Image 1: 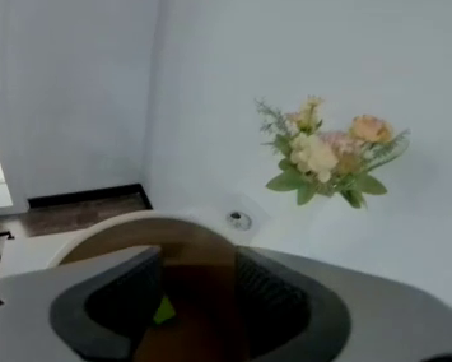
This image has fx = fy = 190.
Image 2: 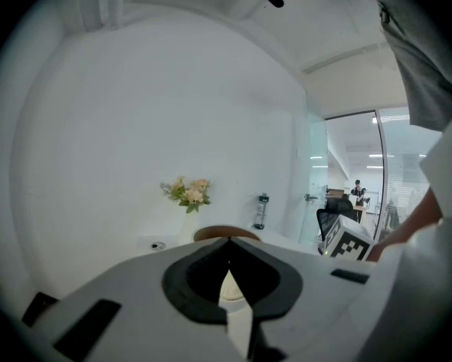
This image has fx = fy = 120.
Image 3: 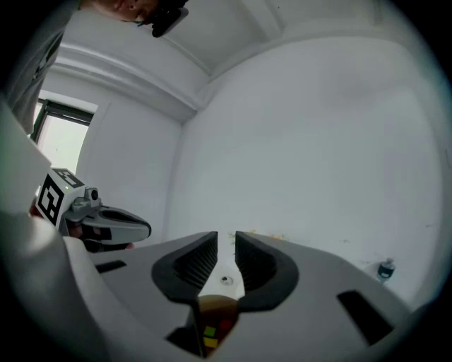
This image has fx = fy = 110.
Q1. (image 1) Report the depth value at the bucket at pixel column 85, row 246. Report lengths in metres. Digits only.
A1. 0.136

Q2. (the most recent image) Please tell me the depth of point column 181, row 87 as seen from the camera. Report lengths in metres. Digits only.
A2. 0.790

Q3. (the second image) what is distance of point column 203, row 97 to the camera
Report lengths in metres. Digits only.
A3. 0.571

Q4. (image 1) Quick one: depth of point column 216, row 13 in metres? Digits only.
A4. 0.521

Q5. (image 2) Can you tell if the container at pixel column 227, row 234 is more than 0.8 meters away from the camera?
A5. No.

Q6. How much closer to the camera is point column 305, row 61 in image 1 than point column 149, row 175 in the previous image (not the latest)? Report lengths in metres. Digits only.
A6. 0.121

